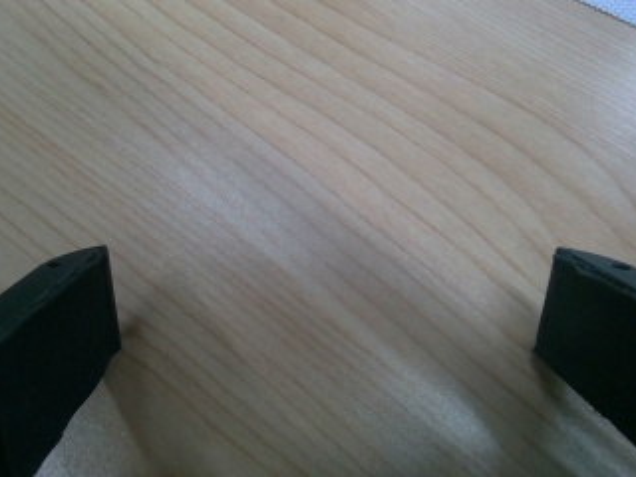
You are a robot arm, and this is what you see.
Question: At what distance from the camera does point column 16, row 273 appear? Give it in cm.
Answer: Approximately 10.0 cm.

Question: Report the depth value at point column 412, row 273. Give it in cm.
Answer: 10.7 cm from the camera.

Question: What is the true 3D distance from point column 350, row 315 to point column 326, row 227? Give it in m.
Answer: ~0.023 m

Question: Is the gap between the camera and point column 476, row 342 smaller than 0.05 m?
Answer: no

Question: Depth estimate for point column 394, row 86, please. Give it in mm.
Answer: The depth is 133 mm.

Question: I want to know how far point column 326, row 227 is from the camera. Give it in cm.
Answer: About 11.1 cm from the camera.

